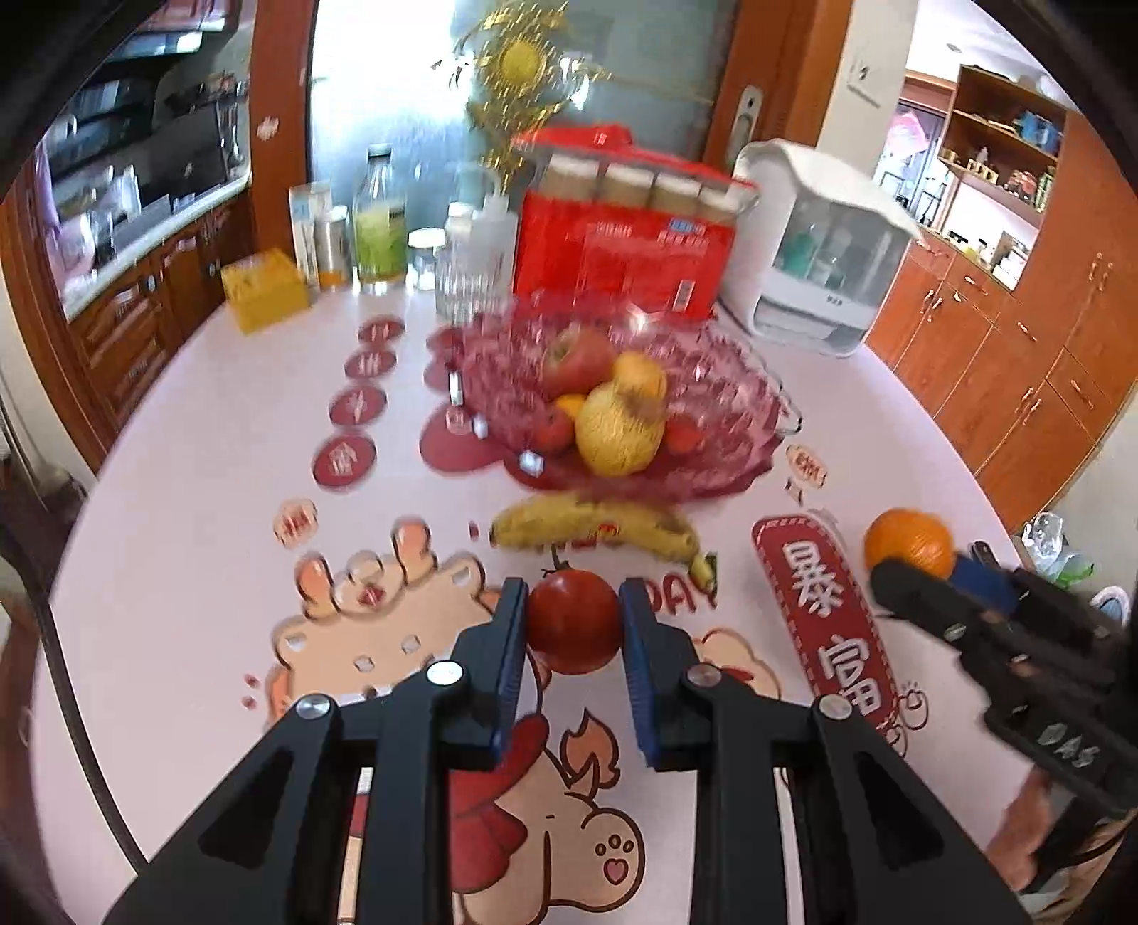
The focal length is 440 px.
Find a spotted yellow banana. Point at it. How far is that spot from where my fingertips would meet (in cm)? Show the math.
Where the fingertips would meet: pixel (565, 596), depth ≈ 13.1 cm
Spotted yellow banana: pixel (596, 527), depth ≈ 28.7 cm
Forward = object depth - fingertip depth = 28.7 - 13.1 = 15.6 cm
Right of the fingertips ≈ 2.0 cm
Down from the fingertips ≈ -0.5 cm
Straight-line distance = √(forward² + right² + down²) = √(15.6² + 2.0² + (-0.5)²) = 15.7 cm
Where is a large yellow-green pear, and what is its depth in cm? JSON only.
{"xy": [617, 435], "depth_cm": 30.2}
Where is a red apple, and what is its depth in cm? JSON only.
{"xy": [577, 355], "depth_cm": 35.4}
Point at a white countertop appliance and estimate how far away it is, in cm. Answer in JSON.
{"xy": [819, 250], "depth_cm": 48.4}
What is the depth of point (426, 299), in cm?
51.1
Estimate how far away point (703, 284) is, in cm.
52.0
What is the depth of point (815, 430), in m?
0.454
